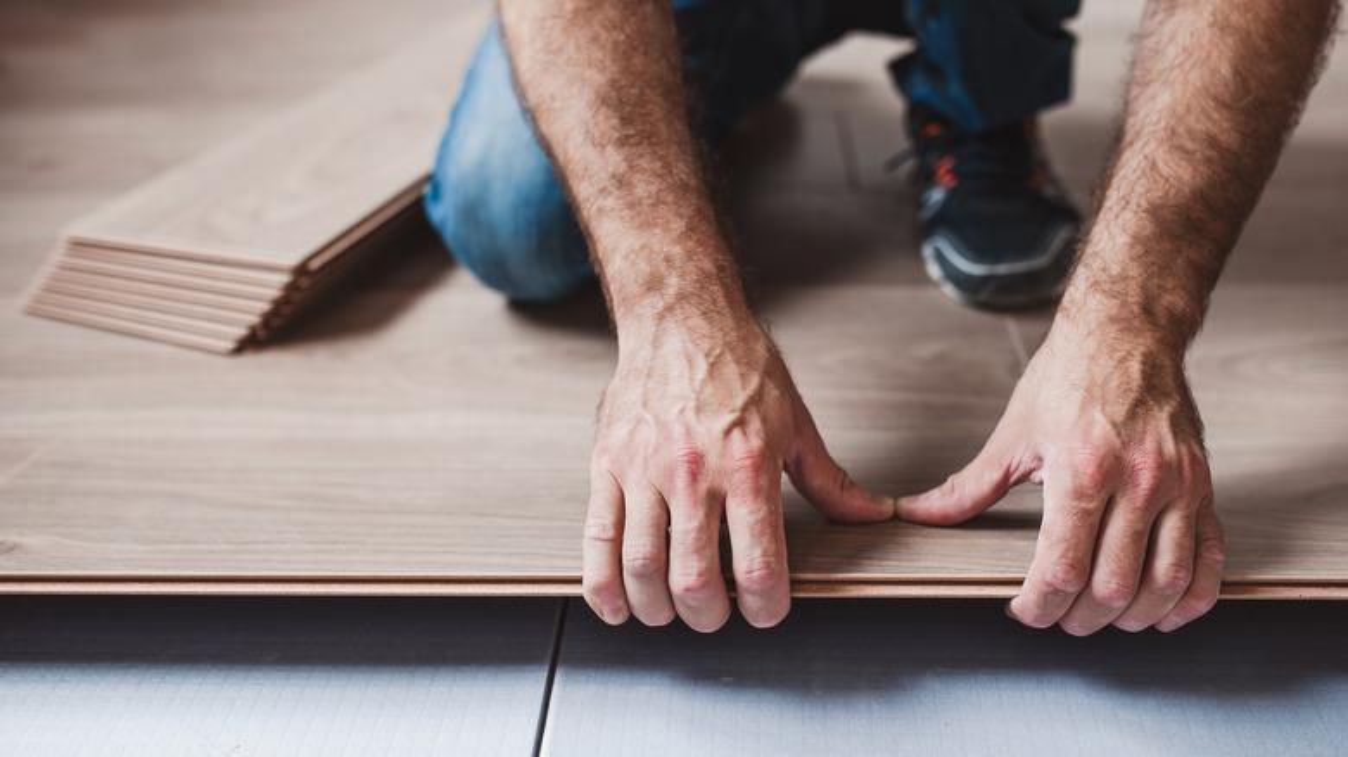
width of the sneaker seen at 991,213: 9.9 centimeters
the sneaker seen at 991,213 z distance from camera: 115.3 centimeters
